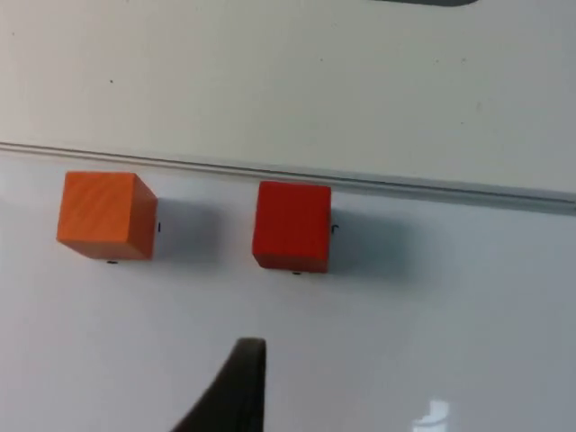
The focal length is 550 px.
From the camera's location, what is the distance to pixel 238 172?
42.2 centimetres

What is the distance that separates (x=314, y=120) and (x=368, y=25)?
93 millimetres

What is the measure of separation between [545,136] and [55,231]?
37.6 cm

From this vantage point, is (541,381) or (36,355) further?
(36,355)

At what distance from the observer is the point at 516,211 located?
391 millimetres

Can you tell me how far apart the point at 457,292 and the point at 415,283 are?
2.9 cm

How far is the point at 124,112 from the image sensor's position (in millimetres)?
451

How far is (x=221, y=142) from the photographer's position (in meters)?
0.434

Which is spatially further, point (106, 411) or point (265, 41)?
point (265, 41)

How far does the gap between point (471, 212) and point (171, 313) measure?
227mm

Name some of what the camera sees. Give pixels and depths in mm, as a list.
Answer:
- orange cube [103,217]: 364 mm
- red cube [292,226]: 348 mm

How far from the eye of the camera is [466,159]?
409mm

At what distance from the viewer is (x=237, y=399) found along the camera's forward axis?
90 mm

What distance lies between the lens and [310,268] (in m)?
0.379

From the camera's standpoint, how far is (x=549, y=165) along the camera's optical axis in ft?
1.317

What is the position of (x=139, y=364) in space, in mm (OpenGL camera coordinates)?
(-105, -94, -390)

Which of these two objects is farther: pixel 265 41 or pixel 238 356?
pixel 265 41

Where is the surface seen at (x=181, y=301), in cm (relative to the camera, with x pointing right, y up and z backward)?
(-7.7, -5.0, -39.9)
